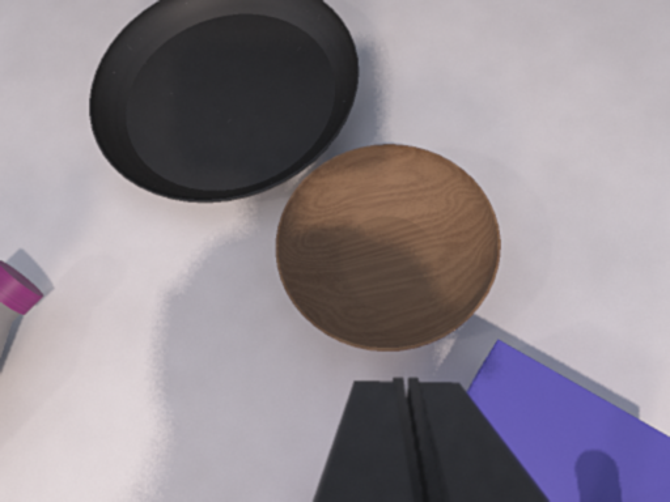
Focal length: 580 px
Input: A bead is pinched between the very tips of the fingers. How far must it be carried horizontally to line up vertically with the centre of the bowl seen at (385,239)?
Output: 10.4 centimetres
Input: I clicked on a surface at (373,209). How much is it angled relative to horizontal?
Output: 29 degrees
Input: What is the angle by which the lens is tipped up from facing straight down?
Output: 23 degrees
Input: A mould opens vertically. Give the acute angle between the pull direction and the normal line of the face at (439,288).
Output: 29 degrees
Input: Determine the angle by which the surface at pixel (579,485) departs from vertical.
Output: 90 degrees
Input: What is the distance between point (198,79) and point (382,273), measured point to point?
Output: 18.4 centimetres
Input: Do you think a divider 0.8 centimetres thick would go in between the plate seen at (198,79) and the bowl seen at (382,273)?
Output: Yes
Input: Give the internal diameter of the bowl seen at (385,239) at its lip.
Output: 11.1 centimetres
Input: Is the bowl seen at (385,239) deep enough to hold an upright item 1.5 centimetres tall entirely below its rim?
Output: Yes
